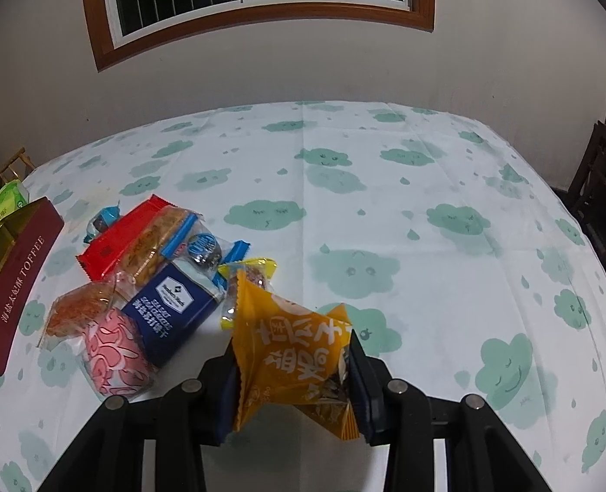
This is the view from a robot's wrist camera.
<question>need distance the crinkly orange snack packet near (293, 355) to the spot at (136, 216)
(in mm)</question>
<answer>220 mm.</answer>
<question>need distance the spot at (373, 408) to the spot at (306, 180)
(in mm)</question>
<answer>236 mm.</answer>
<question>need distance the spot at (133, 327) to the spot at (317, 331)
(in mm)</question>
<answer>117 mm.</answer>
<question>need distance the spot at (345, 236) to the spot at (420, 400)
(in mm)</question>
<answer>158 mm.</answer>
<question>Camera-to-crinkly orange snack packet near (293, 355) range (mm)?</question>
<answer>97 mm.</answer>
<question>Distance from camera to the spot at (317, 331) minus distance to the spot at (420, 400): what is it (mm)?</question>
<answer>36 mm.</answer>
<question>How much farther off is the spot at (133, 327) than the spot at (373, 408) (mm)?</question>
<answer>69 mm.</answer>
<question>Find out if the spot at (345, 236) is farther than 100 mm from the camera
Answer yes or no.</question>
<answer>Yes.</answer>
